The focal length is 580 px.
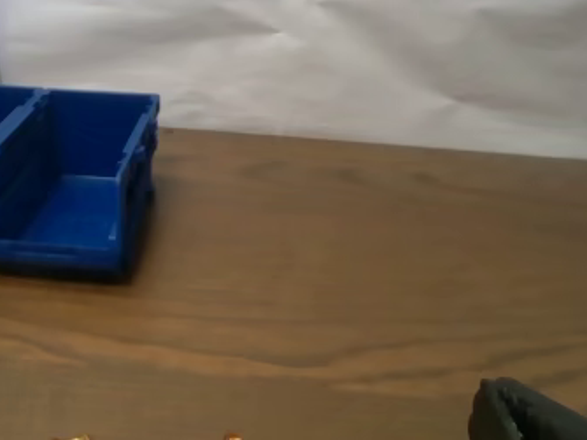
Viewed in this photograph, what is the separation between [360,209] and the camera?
499 mm

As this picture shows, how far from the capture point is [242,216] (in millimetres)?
465

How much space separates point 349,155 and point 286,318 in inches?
10.37

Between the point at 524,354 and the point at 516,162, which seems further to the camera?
the point at 516,162

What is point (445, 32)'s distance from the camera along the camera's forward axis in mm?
558

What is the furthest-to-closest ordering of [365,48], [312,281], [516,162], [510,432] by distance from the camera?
[516,162] > [365,48] > [312,281] > [510,432]

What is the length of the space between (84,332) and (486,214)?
348 millimetres

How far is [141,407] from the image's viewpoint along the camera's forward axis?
29.4cm

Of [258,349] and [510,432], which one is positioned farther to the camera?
[258,349]

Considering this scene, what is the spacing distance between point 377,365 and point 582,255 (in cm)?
22.7

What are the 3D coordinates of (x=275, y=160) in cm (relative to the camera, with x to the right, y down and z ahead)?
(-1.9, -5.8, 56.1)

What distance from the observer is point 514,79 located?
589 millimetres

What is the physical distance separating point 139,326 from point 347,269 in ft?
0.513

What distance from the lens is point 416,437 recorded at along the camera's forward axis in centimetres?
30.5

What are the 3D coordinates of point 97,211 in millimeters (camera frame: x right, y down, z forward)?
(-157, -7, 441)

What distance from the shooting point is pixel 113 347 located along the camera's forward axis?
0.325 meters

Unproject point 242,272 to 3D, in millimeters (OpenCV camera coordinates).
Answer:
(-37, 37, 404)

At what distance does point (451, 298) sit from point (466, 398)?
0.088 metres

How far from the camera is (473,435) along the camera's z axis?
0.106 metres

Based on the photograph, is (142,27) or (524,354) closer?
(524,354)

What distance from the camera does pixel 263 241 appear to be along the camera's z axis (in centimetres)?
43.9

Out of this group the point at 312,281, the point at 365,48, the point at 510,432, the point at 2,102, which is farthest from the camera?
the point at 365,48

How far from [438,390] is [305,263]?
0.422ft
